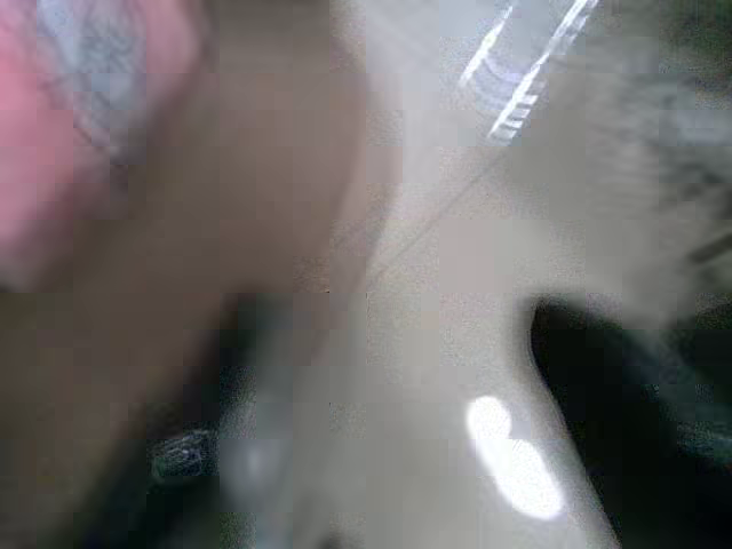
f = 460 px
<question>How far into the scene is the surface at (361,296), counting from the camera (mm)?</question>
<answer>It's roughly 797 millimeters from the lens.</answer>
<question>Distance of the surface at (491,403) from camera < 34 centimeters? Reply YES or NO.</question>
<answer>NO.</answer>
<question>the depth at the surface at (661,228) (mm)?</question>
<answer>Around 922 millimeters.</answer>
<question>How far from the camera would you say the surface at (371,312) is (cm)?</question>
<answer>It's about 78.9 centimeters away.</answer>
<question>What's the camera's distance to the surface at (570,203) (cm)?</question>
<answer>Maybe 91.6 centimeters.</answer>
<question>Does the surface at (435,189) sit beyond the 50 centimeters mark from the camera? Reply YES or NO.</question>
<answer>YES.</answer>
